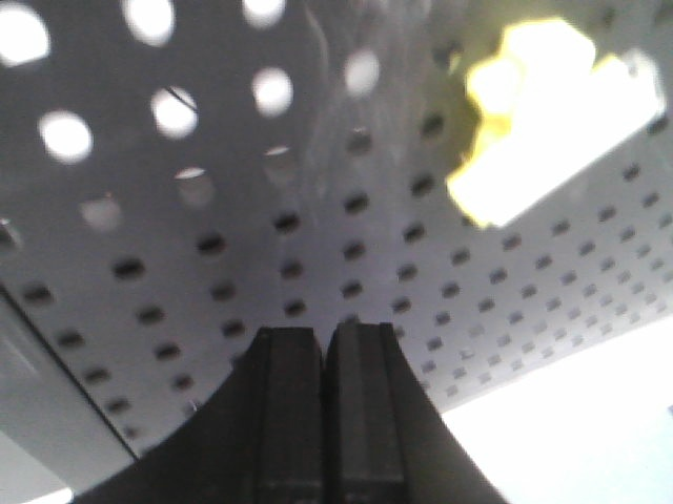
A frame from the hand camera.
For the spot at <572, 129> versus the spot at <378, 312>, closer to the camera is the spot at <572, 129>.
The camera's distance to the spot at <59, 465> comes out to 0.15 metres.
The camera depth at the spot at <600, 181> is 0.15 metres.
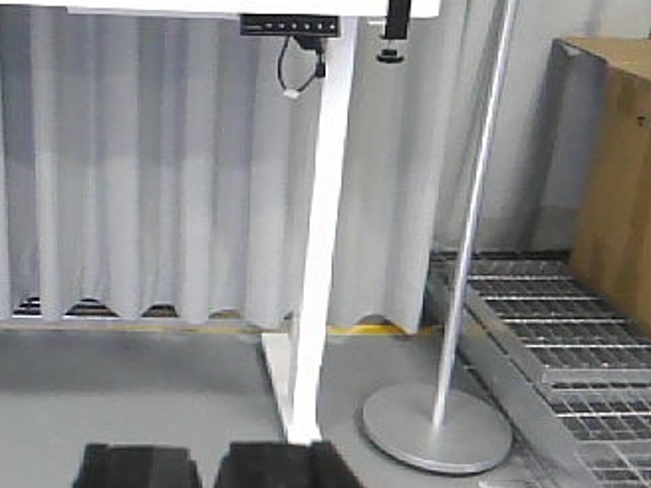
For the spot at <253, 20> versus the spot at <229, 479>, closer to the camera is the spot at <229, 479>.
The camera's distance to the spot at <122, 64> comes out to 1.93 metres.
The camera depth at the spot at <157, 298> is 2.20 metres.
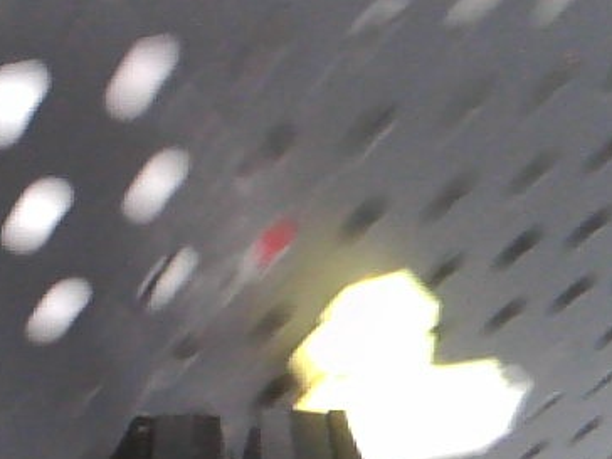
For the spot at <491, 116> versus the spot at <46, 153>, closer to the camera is the spot at <46, 153>.
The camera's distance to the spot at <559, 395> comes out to 0.19 metres.
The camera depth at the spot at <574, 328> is 0.18 metres.
